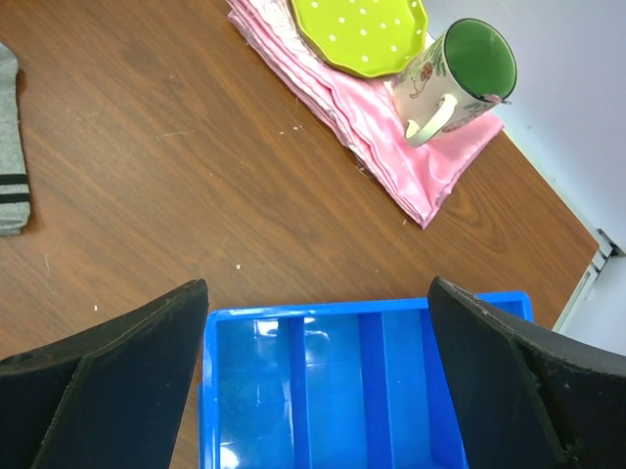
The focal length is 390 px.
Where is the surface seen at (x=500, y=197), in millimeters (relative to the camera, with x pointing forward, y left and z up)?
(547, -256, 61)

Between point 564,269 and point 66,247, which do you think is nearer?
point 66,247

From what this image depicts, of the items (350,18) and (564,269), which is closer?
(350,18)

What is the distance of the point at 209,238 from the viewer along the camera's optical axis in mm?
409

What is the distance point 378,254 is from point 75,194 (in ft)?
1.08

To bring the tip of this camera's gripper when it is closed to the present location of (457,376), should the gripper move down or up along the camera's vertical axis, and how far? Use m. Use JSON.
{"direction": "down", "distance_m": 0.025}

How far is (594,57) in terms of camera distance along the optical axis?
459 millimetres

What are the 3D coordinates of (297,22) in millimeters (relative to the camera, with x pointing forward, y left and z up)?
(462, 28, 264)

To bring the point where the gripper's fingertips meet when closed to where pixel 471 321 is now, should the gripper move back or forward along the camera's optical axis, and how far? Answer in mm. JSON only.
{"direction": "back", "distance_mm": 41}

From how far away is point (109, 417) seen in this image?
0.08 m

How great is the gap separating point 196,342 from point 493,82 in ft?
1.49

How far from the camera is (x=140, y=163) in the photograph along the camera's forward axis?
0.40m

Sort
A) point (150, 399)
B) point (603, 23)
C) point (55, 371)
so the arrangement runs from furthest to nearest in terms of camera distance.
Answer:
1. point (603, 23)
2. point (150, 399)
3. point (55, 371)

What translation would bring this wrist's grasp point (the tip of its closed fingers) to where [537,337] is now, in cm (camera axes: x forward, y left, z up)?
(-6.1, -5.2, -0.5)

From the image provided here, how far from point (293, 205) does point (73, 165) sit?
227 millimetres

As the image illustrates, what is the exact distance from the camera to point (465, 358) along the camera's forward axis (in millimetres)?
113

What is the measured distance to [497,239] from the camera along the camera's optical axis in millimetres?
532

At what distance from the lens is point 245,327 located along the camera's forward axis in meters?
0.40

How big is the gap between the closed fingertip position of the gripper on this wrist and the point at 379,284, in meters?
0.32

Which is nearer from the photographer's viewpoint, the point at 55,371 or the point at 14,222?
the point at 55,371

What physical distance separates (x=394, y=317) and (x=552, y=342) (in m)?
0.38

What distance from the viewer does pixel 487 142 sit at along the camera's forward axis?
0.53 meters

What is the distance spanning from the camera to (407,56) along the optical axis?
51.8 centimetres

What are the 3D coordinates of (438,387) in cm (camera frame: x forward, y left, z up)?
(43.4, -13.4, -16.7)

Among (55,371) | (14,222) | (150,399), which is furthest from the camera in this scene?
(14,222)

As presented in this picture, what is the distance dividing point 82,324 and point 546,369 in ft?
1.30

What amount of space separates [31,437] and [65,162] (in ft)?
1.28
